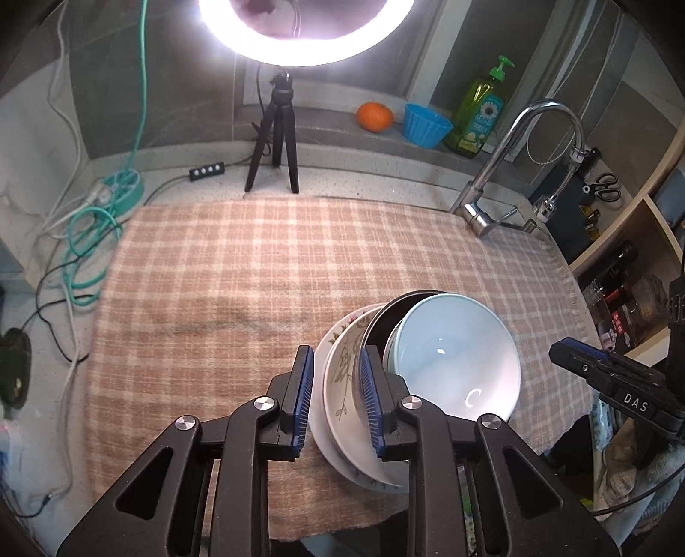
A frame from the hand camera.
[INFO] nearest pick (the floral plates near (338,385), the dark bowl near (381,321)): dark bowl
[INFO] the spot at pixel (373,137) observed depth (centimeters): 46.2
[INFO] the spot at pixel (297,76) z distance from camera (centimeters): 42.7
